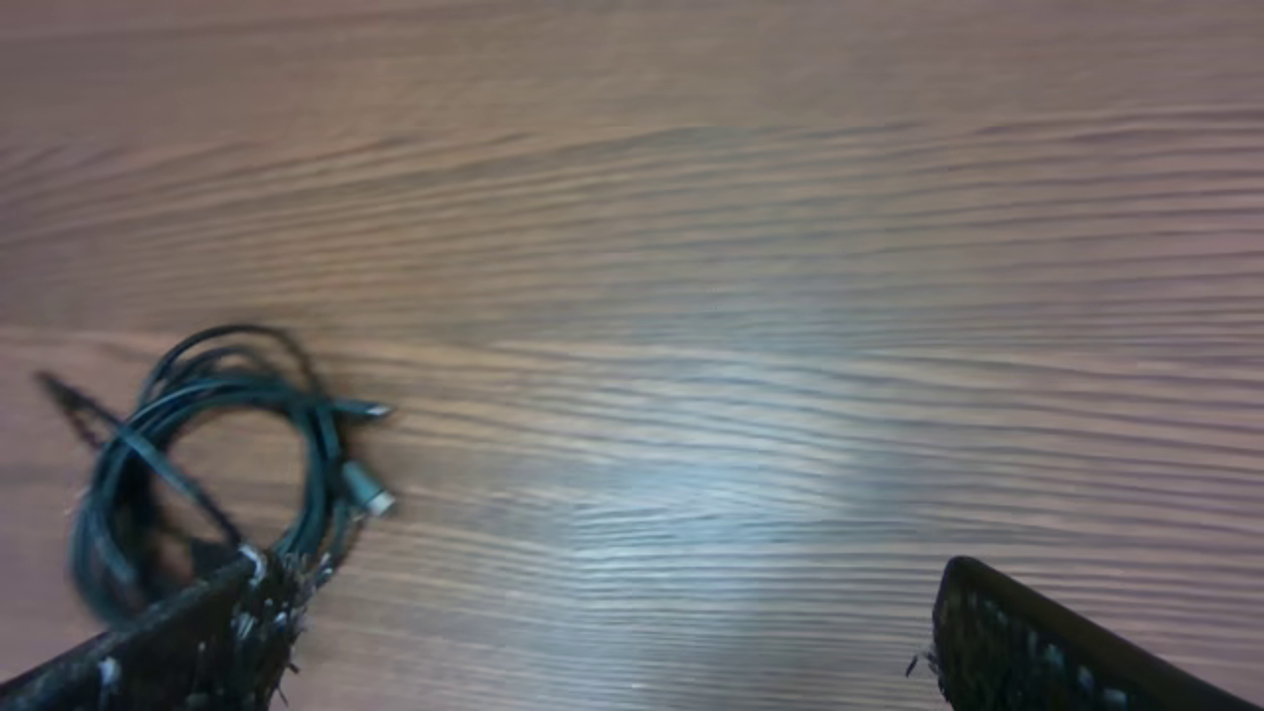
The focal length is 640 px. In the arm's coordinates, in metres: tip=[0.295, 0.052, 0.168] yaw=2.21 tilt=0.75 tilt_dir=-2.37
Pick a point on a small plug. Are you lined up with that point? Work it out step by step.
Small plug: pixel (370, 494)
Spot straight below the gripper: (682, 571)
Error right in the image ~ -0.138 m
Error up in the image ~ 0.031 m
Image right, in the arm's axes = (cos(yaw), sin(yaw)) = (cos(2.21), sin(2.21)) = (-0.597, 0.803)
Image up, in the arm's axes = (-sin(yaw), cos(yaw)) = (-0.803, -0.597)
Move = error right * image right + error up * image up = -0.138 * (-0.597, 0.803) + 0.031 * (-0.803, -0.597) = (0.057, -0.129) m
Goal = tip + move = (0.295, 0.052) + (0.057, -0.129) = (0.352, -0.077) m
Length of the move = sqrt(0.057**2 + (-0.129)**2) = 0.141 m
Lined up (within 0.02 m)? 0.141 >= 0.02, so no
